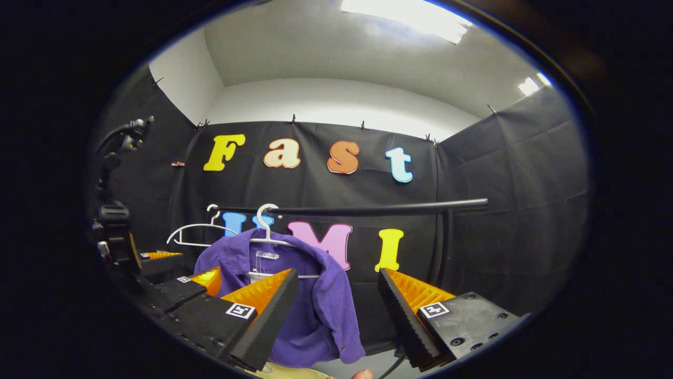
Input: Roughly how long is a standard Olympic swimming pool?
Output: A standard Olympic swimming pool is 50 meters long.
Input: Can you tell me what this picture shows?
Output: A fisheye view shows a gripper with orange and black fingers in front of a purple garment on a white hanger, with a black rail and colorful letters on black curtains behind it.
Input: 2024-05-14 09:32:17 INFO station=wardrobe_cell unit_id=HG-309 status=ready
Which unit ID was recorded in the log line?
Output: The log line recorded the unit ID HG-309.
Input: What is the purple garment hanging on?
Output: The purple garment is on a white hanger.
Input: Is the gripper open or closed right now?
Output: It is open.
Input: Is the point at (295, 88) more in the foreground than the black rail at (368, 210)? True or false?
Output: False
Input: Give me the difference in range between the point at (472, 214) and the point at (252, 273), the first being farther. (in millimeters) No need to be exact. Reply in plain English.
Output: The range offset of the point at (472, 214) beyond the point at (252, 273) is 463 mm.
